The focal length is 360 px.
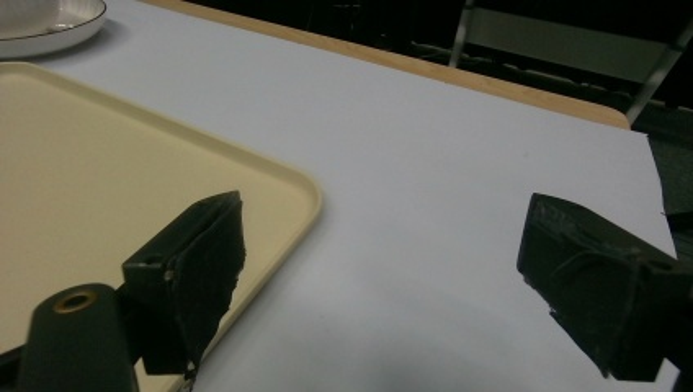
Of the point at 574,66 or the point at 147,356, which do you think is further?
the point at 574,66

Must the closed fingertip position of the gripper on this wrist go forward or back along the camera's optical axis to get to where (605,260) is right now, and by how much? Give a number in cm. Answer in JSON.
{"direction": "back", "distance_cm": 4.4}

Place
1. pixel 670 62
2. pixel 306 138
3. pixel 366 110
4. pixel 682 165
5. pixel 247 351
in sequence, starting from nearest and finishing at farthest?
pixel 247 351
pixel 306 138
pixel 366 110
pixel 670 62
pixel 682 165

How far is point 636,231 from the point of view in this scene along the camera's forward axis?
0.245 m

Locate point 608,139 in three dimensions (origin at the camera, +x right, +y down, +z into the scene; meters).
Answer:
(0.246, -0.054, 0.328)

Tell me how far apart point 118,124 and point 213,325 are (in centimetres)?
28.5

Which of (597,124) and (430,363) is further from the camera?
(597,124)

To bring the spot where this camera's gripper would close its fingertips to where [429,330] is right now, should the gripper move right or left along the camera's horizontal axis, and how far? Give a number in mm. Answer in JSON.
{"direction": "right", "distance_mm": 35}

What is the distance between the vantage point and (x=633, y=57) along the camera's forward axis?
1299mm

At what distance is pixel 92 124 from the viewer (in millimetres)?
294

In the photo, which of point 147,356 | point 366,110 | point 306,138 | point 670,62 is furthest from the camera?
point 670,62

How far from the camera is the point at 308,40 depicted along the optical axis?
1.712 ft

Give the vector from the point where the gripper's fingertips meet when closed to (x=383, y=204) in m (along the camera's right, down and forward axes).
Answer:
(0.018, -0.003, 0.137)

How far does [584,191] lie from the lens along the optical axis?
10.70 inches

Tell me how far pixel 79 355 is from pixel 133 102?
312 millimetres

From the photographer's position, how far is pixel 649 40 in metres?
1.252

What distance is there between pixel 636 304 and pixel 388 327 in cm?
13.4

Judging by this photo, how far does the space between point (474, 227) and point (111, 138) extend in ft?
0.937

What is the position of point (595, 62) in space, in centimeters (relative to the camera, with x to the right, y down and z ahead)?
(97.7, -52.3, 137.1)

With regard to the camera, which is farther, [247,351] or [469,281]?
[469,281]

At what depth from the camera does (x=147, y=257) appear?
65 mm

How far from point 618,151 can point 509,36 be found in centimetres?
136.6

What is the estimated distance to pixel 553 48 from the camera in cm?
140.8

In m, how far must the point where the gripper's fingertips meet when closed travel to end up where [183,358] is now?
0.064

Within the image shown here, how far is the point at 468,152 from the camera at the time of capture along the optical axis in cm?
30.1

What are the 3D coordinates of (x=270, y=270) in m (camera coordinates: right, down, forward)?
(-0.041, 0.040, 0.193)

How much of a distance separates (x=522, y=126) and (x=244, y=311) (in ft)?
0.974
